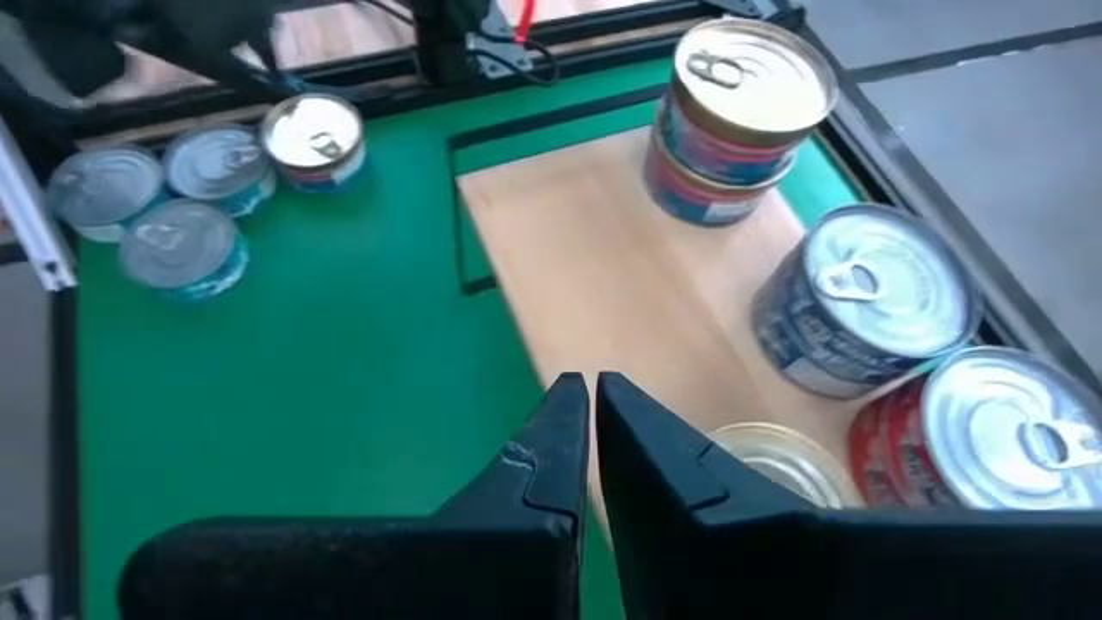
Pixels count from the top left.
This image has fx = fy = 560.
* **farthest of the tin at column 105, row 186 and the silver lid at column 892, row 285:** The tin
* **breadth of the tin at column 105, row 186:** 0.085 meters
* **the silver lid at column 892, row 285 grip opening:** 0.085 meters
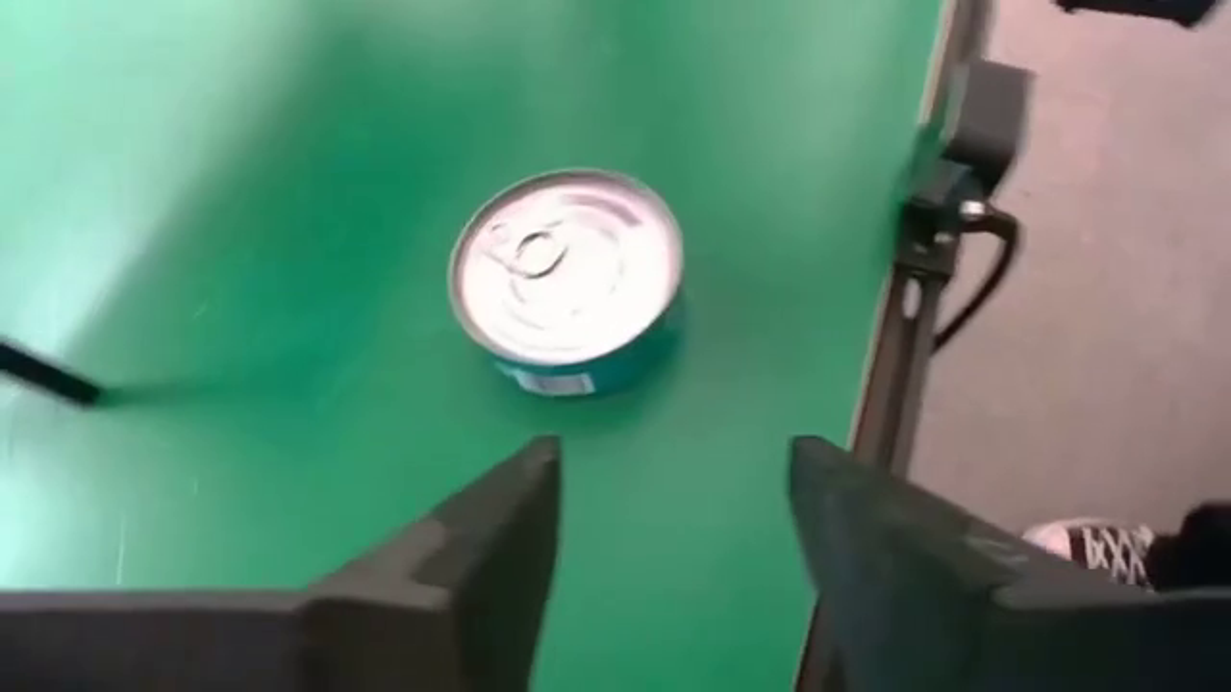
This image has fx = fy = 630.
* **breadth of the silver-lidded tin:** 0.081 meters
